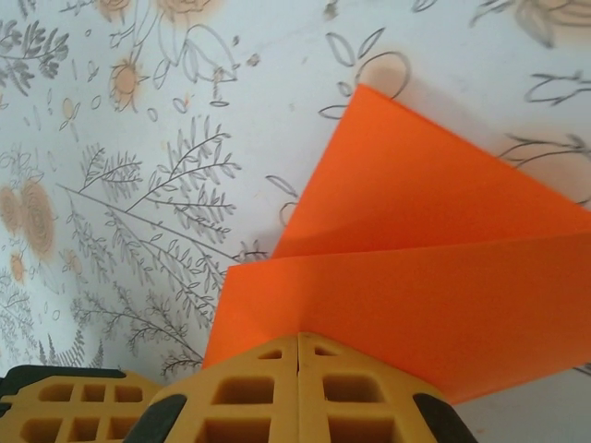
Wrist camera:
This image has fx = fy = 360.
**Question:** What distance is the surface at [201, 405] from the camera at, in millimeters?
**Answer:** 61 mm.

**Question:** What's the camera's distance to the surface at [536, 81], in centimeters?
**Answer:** 6.6 cm.

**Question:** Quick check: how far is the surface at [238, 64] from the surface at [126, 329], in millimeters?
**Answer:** 129 mm.

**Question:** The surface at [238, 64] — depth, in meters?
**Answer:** 0.106 m.

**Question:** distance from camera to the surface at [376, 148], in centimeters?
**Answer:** 8.0 cm.

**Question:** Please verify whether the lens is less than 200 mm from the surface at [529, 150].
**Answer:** Yep.

